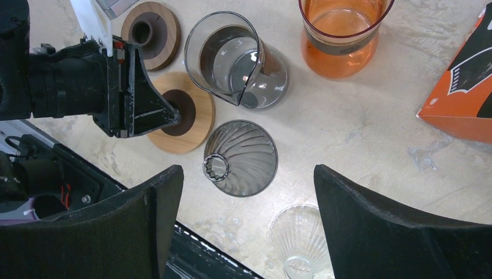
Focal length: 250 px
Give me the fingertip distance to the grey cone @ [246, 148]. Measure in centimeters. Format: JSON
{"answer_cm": 20.1}
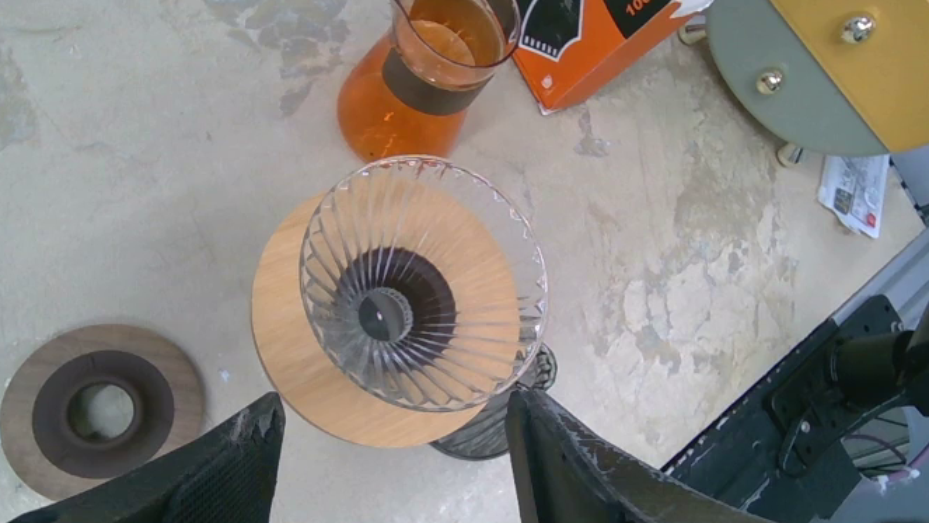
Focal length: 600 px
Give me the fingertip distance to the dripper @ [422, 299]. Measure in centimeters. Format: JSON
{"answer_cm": 12.6}
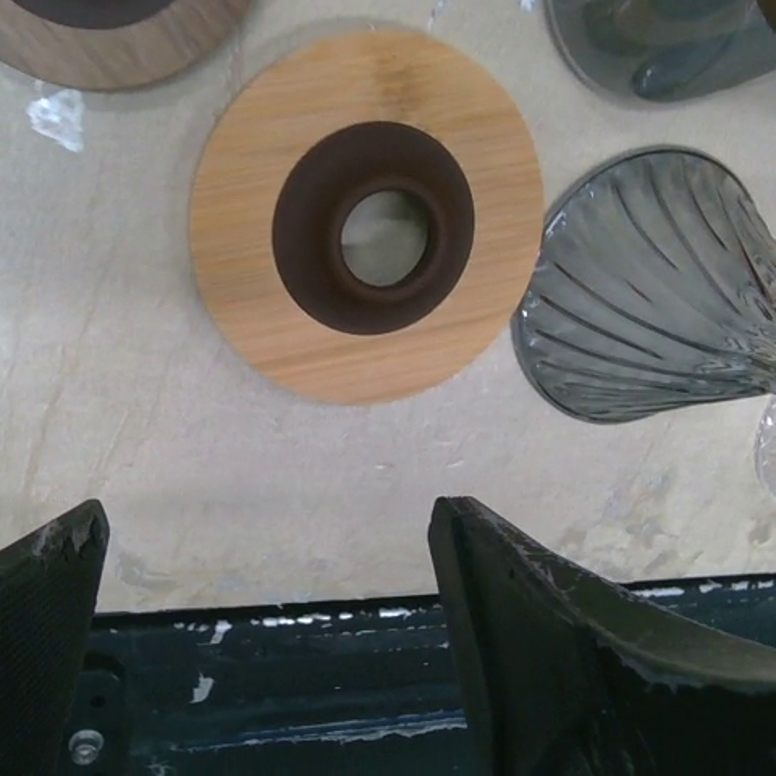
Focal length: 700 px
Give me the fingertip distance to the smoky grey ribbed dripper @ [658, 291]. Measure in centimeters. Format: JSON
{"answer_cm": 17.3}
